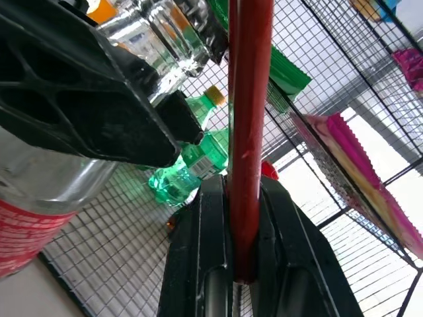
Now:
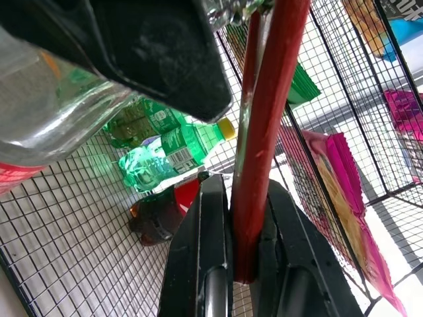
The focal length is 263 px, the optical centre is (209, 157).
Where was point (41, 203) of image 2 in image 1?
[88, 233]
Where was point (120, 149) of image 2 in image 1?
[147, 170]
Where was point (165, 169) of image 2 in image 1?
[191, 180]
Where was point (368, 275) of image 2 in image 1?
[406, 244]
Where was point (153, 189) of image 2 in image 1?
[186, 201]
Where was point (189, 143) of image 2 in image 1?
[208, 152]
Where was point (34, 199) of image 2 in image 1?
[81, 231]
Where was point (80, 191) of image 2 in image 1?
[118, 217]
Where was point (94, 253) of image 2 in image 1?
[141, 269]
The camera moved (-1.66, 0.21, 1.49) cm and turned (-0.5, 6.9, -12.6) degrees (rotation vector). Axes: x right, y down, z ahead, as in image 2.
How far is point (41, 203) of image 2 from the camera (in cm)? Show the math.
Match in image 1: (88, 233)
Lens distortion: small
Without the rotation = (88, 233) rotated by (0.5, -6.9, 12.6) degrees = (33, 202)
Parallax in x = 33 − 41 = -8 px, too small to triangulate
Estimated depth ≈ 19.7 cm
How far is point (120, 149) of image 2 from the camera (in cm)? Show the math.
Match in image 1: (147, 170)
Lens distortion: small
Without the rotation = (147, 170) rotated by (0.5, -6.9, 12.6) degrees = (112, 150)
Parallax in x = 112 − 120 = -8 px, too small to triangulate
Estimated depth ≈ 36.6 cm
